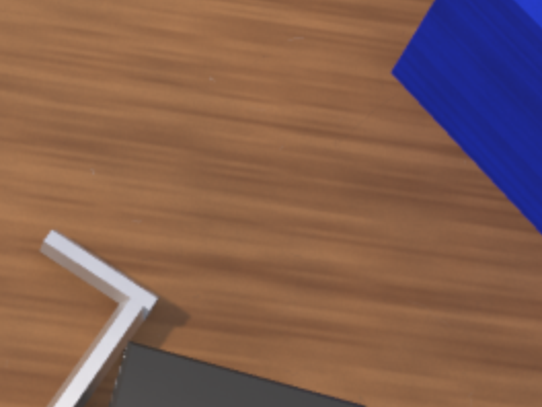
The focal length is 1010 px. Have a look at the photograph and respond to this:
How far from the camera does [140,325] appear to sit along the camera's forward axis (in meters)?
0.266

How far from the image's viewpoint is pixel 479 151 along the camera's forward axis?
306 mm

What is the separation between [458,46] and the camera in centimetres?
28.8

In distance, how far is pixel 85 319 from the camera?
0.263 metres

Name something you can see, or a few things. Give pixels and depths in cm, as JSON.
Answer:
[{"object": "hex key", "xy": [58, 405], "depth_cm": 24.5}]

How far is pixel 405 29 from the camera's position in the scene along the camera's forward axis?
0.326m

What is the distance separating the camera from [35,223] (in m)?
0.271
